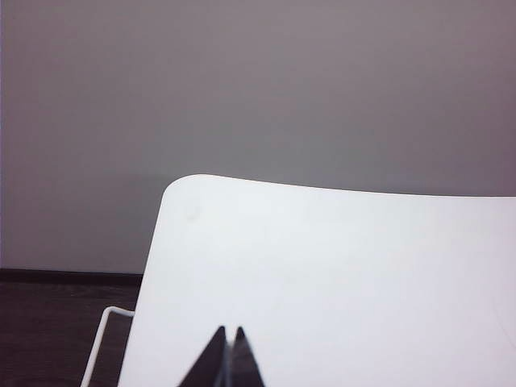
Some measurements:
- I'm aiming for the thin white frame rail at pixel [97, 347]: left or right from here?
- left
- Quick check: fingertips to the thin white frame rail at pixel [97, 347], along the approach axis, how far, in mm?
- approximately 128mm
